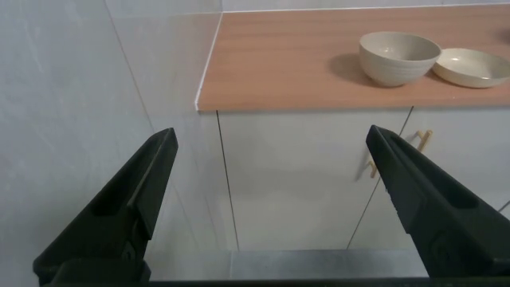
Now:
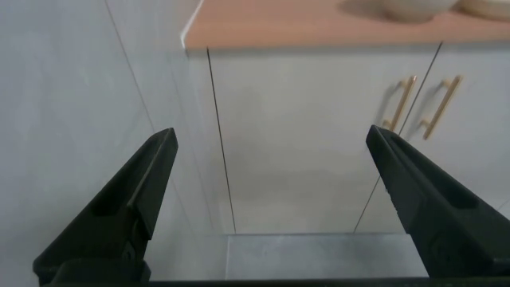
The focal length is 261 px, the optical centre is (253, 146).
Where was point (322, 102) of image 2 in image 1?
[314, 148]
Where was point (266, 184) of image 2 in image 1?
[266, 210]
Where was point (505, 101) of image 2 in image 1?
[473, 146]
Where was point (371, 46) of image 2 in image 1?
[355, 107]
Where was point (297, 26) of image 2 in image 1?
[292, 92]
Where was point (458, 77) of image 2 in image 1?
[429, 132]
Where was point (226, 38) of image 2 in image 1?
[233, 104]
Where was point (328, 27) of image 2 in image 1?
[318, 93]
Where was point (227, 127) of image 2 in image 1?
[232, 167]
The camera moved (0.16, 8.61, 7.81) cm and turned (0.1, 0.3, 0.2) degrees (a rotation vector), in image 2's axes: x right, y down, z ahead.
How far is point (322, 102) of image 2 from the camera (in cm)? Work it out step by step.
In image 1: (314, 148)
Lens distortion: small
With the camera's turn undone = (314, 148) rotated by (-0.1, -0.3, -0.2) degrees = (313, 148)
Shift in y = 148 - 102 = 46 px
Pixels from centre = 148 - 146 = 2 px
Depth = (focal length * move down - pixels from centre * move ahead) / shift = (261 * 8.61 - 2 * 7.81) / 46 = (2247.21 - 15.62) / 46 = 2231.59 / 46 = 48.5 cm
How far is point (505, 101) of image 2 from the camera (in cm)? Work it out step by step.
In image 1: (473, 146)
Lens distortion: small
With the camera's turn undone = (473, 146) rotated by (-0.1, -0.3, -0.2) degrees = (471, 146)
Shift in y = 146 - 101 = 45 px
Pixels from centre = 146 - 146 = 0 px
Depth = (focal length * move down - pixels from centre * move ahead) / shift = (261 * 8.61 - 0 * 7.81) / 45 = (2247.21 - 0) / 45 = 2247.21 / 45 = 49.9 cm
